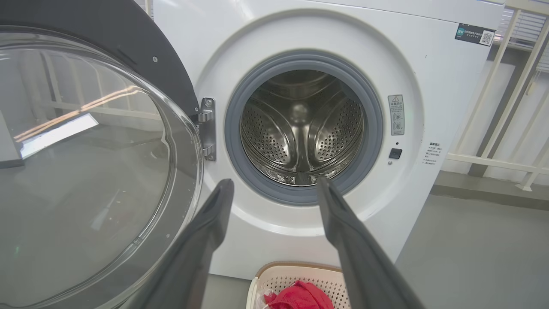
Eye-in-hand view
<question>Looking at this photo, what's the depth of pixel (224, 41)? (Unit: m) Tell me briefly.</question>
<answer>0.363 metres from the camera.</answer>
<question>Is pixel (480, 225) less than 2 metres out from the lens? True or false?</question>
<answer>True</answer>
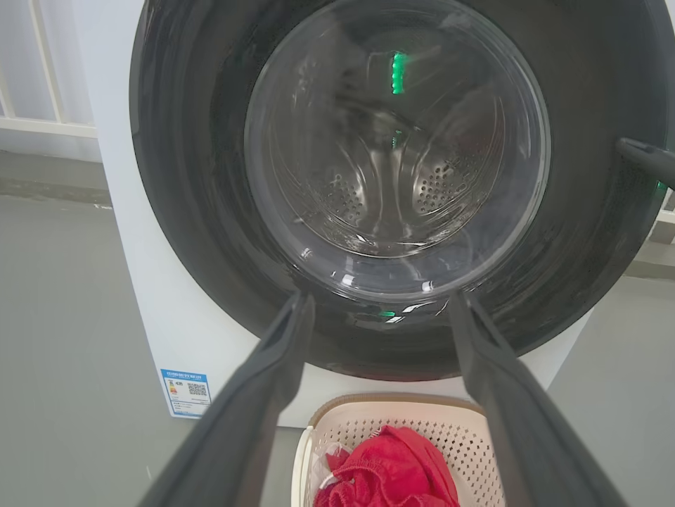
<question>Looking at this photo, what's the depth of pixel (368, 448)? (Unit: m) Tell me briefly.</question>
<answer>0.444 metres from the camera.</answer>
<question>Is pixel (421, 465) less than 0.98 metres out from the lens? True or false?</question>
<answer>True</answer>
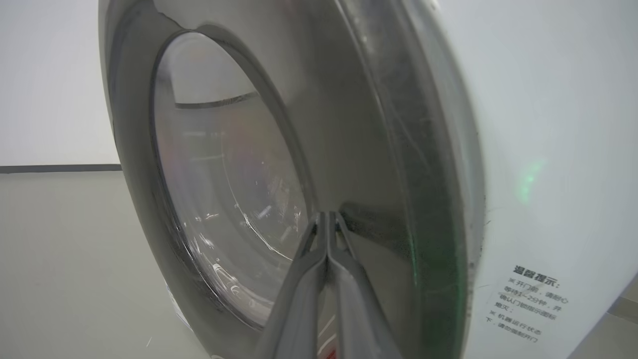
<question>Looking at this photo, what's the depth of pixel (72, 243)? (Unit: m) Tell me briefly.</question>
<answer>0.806 metres from the camera.</answer>
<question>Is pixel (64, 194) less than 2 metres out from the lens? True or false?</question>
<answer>True</answer>
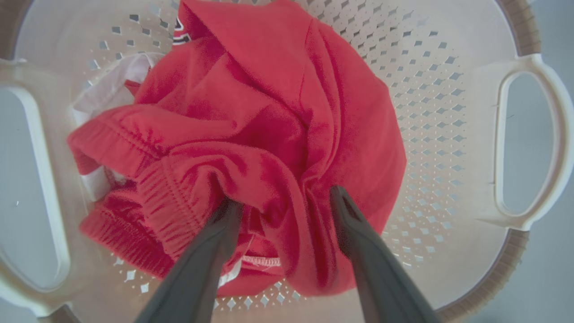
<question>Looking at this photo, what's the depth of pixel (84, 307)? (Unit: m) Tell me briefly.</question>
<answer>0.126 metres from the camera.</answer>
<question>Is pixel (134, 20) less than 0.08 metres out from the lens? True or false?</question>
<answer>False</answer>
